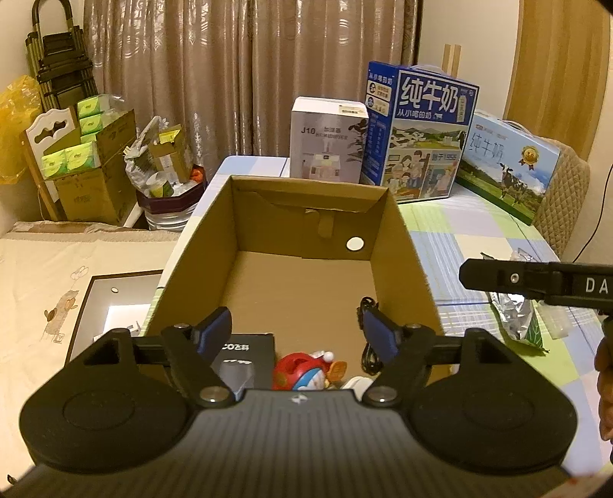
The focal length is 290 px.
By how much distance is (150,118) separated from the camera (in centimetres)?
140.7

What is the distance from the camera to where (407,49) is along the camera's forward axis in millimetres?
1132

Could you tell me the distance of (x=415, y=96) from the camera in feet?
1.391

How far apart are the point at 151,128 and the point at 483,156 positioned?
1.152 m

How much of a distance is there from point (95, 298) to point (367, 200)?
656mm

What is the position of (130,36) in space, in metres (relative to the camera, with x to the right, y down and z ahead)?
(-0.944, -1.155, 1.075)

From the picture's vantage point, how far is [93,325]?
1.750ft

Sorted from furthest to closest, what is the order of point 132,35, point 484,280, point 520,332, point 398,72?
point 132,35
point 398,72
point 520,332
point 484,280

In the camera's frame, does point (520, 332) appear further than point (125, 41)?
No

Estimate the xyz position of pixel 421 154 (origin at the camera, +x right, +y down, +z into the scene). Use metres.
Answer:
(0.243, -0.175, 0.510)

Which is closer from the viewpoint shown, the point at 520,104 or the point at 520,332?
the point at 520,332

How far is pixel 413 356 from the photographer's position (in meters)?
0.077

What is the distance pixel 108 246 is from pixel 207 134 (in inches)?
37.22

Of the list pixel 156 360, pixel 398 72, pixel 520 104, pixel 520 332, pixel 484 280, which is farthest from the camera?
pixel 520 104

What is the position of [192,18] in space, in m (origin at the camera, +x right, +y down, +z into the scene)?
(-0.550, -1.158, 1.058)

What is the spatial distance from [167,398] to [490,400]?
74 millimetres

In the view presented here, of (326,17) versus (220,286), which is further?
(326,17)

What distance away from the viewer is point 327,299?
375 mm

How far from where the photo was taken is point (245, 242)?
0.428 metres

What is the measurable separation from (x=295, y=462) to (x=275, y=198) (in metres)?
0.352

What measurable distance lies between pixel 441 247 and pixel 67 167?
1148 millimetres

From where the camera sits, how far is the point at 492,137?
0.551 meters

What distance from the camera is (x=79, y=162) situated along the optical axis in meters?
0.748
